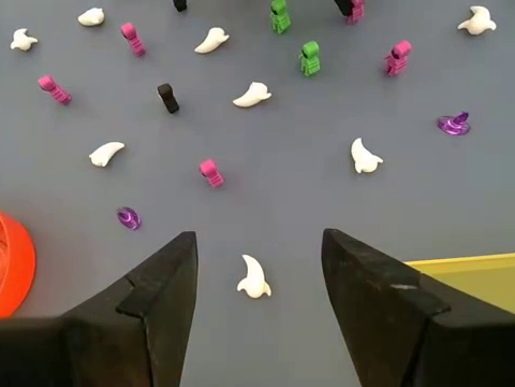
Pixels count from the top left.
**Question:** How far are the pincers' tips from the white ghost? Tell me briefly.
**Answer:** The straight-line distance between the gripper tips and the white ghost is 6.3 in.

